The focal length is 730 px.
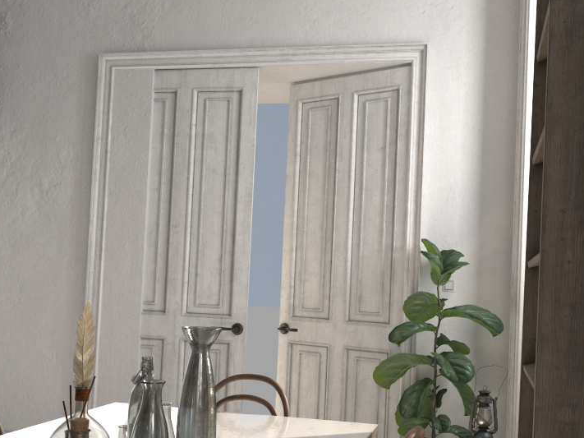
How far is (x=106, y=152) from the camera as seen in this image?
538cm

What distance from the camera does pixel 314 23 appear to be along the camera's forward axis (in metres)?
5.09

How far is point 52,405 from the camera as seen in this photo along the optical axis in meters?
5.29

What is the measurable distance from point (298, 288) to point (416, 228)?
105 centimetres

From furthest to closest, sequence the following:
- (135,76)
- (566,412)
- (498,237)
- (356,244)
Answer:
1. (135,76)
2. (356,244)
3. (498,237)
4. (566,412)

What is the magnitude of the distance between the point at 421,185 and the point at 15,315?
10.3ft

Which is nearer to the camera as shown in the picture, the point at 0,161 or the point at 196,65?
the point at 196,65

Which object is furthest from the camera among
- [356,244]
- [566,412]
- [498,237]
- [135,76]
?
[135,76]

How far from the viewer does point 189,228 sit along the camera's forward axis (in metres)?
5.20

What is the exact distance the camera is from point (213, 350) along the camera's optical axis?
506 centimetres

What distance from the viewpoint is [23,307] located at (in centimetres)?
544

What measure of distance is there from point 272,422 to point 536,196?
4.54 feet

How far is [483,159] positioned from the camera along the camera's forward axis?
4695 millimetres

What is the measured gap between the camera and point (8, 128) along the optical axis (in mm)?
5618

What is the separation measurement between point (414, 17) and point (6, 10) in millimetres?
3110

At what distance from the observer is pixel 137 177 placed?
5308 mm

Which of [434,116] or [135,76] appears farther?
[135,76]

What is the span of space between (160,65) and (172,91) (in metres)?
0.20

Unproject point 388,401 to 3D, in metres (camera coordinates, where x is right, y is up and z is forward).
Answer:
(0.64, -1.20, 4.73)

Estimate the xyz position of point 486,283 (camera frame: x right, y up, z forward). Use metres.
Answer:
(1.25, -0.41, 4.61)

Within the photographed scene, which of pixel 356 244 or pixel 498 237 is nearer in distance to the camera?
pixel 498 237

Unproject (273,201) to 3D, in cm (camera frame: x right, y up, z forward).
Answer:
(-121, 110, 4719)

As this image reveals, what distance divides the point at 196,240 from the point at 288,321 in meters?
0.89
